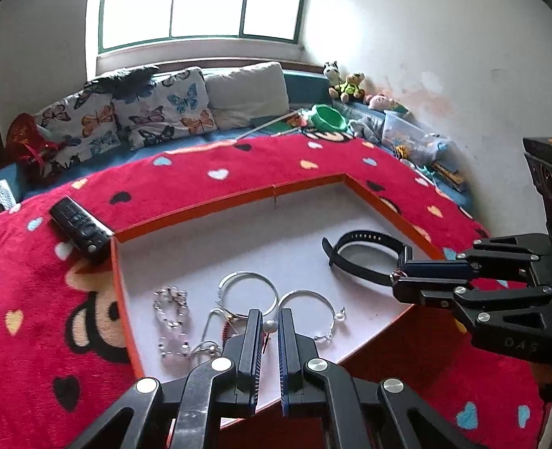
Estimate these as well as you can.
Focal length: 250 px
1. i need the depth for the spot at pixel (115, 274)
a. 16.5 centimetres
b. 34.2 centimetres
a. 16.5 centimetres
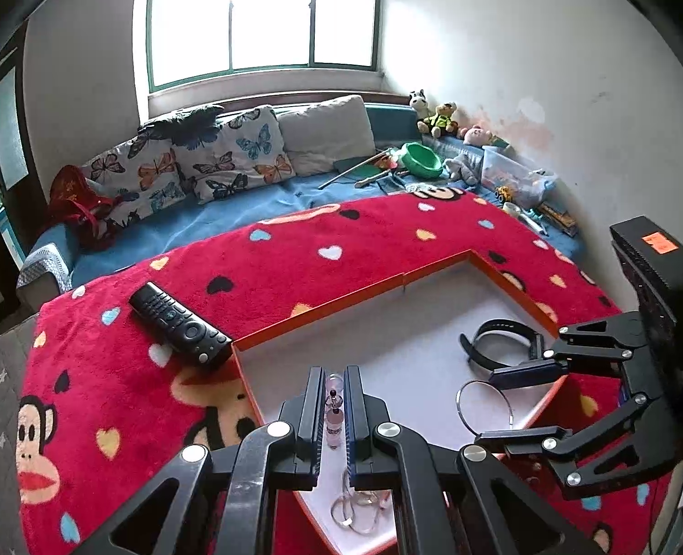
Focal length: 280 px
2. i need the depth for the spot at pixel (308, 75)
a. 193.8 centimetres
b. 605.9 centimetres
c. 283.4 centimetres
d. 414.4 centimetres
a. 193.8 centimetres
